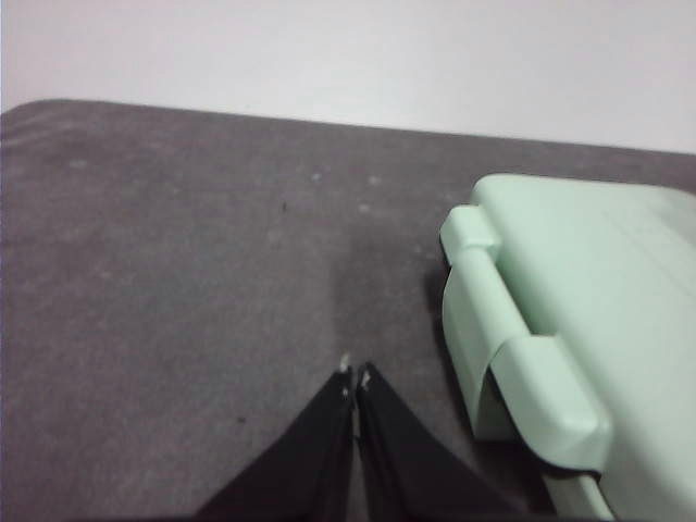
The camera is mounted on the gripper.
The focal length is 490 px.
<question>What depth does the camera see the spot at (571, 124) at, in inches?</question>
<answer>28.3 inches.</answer>
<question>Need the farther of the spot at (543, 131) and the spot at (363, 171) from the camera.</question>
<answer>The spot at (543, 131).</answer>
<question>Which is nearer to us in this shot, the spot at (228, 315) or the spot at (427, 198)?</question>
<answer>The spot at (228, 315).</answer>
